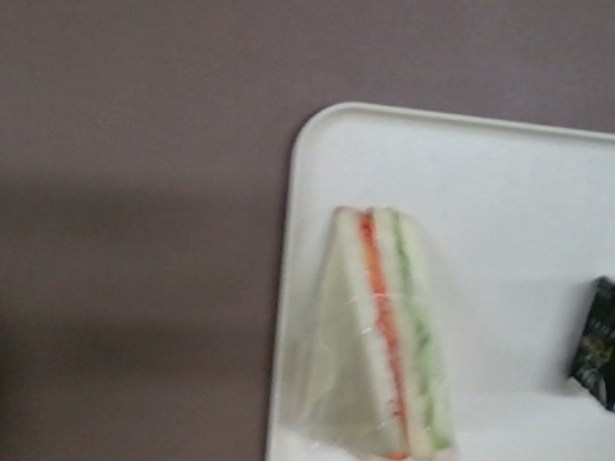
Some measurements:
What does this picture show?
A wrapped triangular sandwich with red and green fillings lies on a white tray on a brownish surface, with a dark item partly visible at the right edge.
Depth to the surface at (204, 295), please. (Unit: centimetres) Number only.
38.1
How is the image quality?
Dim and slightly blurry.
